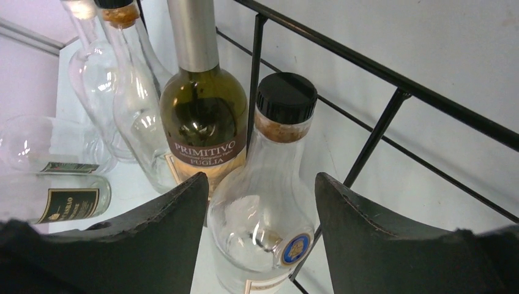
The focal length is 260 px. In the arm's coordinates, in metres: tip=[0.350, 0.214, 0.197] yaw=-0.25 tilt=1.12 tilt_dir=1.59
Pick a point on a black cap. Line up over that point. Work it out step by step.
Black cap: at (287, 92)
Where the gripper would land: (273, 180)
Gap right in the image ≈ 0.030 m
Gap up in the image ≈ 0.037 m
Image right, in the arm's axes = (cos(yaw), sin(yaw)) = (cos(-0.25), sin(-0.25)) = (0.969, -0.247)
Image up, in the arm's axes = (-sin(yaw), cos(yaw)) = (0.247, 0.969)
Move = gap right × image right + gap up × image up = 0.030 × (0.969, -0.247) + 0.037 × (0.247, 0.969) = (0.038, 0.028) m
Target = tip + move = (0.350, 0.214) + (0.038, 0.028) = (0.388, 0.242) m
Length of the move = √(0.038² + 0.028²) = 0.047 m
Lined up already (within 0.02 m)? 0.047 ≥ 0.02, so no
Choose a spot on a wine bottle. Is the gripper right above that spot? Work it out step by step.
Wine bottle: at (44, 197)
Where the gripper would land: (273, 180)
Gap right in the image ≈ -0.422 m
Gap up in the image ≈ -0.014 m
Image right, in the arm's axes = (cos(yaw), sin(yaw)) = (cos(-0.25), sin(-0.25)) = (0.969, -0.247)
Image up, in the arm's axes = (-sin(yaw), cos(yaw)) = (0.247, 0.969)
Move = gap right × image right + gap up × image up = -0.422 × (0.969, -0.247) + (-0.014) × (0.247, 0.969) = (-0.412, 0.091) m
Target = tip + move = (0.350, 0.214) + (-0.412, 0.091) = (-0.062, 0.305) m
Length of the move = √((-0.412)² + 0.091²) = 0.422 m
Lined up (within 0.02 m)? 0.422 ≥ 0.02, so no
